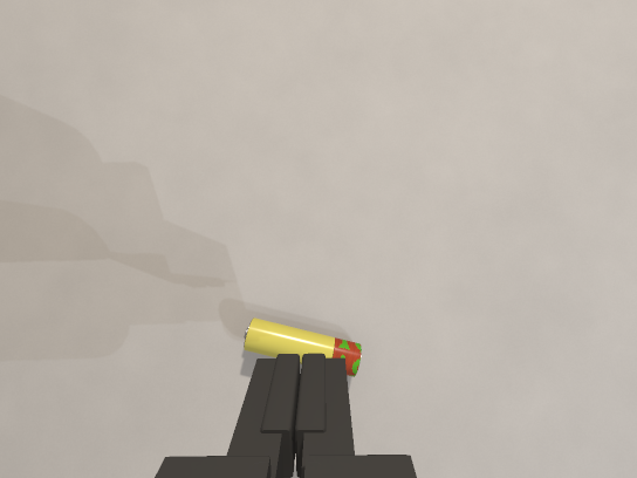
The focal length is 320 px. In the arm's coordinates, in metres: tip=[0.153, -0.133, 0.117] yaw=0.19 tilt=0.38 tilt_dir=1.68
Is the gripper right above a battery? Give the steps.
Battery: pixel (299, 342)
Where the gripper would land: (304, 352)
Offset right in the picture: about -0.002 m
Offset up in the picture: about 0.004 m
Picture right, in the arm's axes = (cos(yaw), sin(yaw)) = (cos(0.19), sin(0.19)) = (0.982, 0.189)
Picture up, in the arm's axes = (-sin(yaw), cos(yaw)) = (-0.189, 0.982)
Move = offset right * picture right + offset up * picture up = -0.002 * (0.982, 0.189) + 0.004 * (-0.189, 0.982) = (-0.003, 0.004) m
Goal = tip + move = (0.153, -0.133) + (-0.003, 0.004) = (0.150, -0.129) m
Length of the move = sqrt((-0.003)^2 + 0.004^2) = 0.005 m
Lined up (within 0.02 m)? 0.005 < 0.02, so yes
